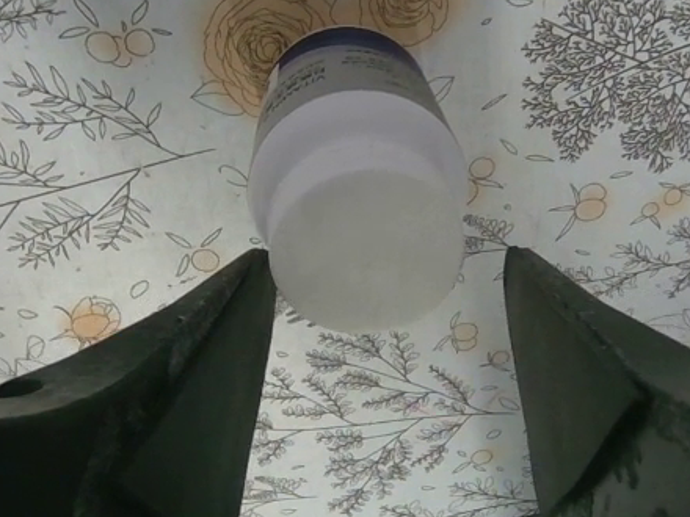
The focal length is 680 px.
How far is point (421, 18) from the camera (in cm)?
20.1
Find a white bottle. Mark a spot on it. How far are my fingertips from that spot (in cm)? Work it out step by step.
Where the fingertips would meet: at (388, 265), depth ≈ 14.9 cm
White bottle: at (355, 180), depth ≈ 12.9 cm
Forward = object depth − fingertip depth = 12.9 − 14.9 = -2.0 cm
Right of the fingertips ≈ -0.6 cm
Down from the fingertips ≈ -1.8 cm
Total distance = √(forward² + right² + down²) = √((-2.0)² + (-0.6)² + (-1.8)²) = 2.8 cm
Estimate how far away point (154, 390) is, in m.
0.078
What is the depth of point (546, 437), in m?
0.113
